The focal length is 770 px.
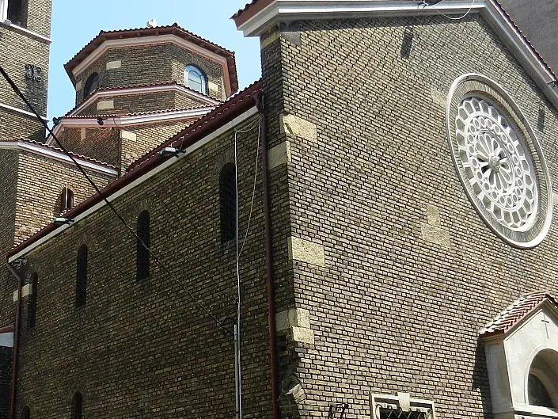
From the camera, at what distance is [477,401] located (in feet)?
39.9

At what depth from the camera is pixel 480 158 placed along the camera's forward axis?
15.2m

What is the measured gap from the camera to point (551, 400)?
14047 millimetres

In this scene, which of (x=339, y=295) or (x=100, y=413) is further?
(x=100, y=413)

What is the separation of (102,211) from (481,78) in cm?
807

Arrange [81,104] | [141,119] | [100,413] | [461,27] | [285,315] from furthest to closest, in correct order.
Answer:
[81,104] > [141,119] > [461,27] > [100,413] > [285,315]

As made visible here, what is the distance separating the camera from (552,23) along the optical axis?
23594 millimetres

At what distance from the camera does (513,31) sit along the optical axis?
17144mm

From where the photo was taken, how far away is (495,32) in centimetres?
1718

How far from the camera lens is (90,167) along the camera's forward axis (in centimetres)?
1935

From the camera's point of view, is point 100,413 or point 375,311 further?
point 100,413

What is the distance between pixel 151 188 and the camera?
13.8 metres

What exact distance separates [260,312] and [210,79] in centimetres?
1647

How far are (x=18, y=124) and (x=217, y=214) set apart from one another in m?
18.7

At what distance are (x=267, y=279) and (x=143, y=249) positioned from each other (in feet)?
12.6

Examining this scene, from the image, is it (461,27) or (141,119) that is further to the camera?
(141,119)

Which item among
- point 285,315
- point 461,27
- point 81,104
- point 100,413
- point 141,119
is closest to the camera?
point 285,315

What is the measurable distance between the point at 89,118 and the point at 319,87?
11.2m

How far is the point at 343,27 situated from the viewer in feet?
42.5

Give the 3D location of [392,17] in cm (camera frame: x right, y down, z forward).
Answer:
(202, -341, 1419)

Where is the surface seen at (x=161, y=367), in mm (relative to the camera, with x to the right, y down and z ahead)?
(-1880, 2541, 12164)

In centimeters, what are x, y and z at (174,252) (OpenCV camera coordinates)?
(-174, 71, 1272)

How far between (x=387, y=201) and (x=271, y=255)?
99.3 inches
